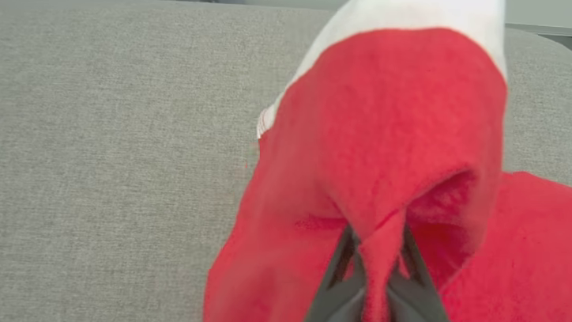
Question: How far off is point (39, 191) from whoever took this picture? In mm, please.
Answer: 256 mm.

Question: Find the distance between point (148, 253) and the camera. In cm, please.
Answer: 23.3 cm.

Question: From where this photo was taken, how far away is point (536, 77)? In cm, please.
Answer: 28.8 cm.

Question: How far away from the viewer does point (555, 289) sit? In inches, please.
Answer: 7.3 in.

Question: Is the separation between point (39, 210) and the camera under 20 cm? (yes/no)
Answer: No.

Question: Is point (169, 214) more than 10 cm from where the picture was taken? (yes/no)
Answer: Yes.

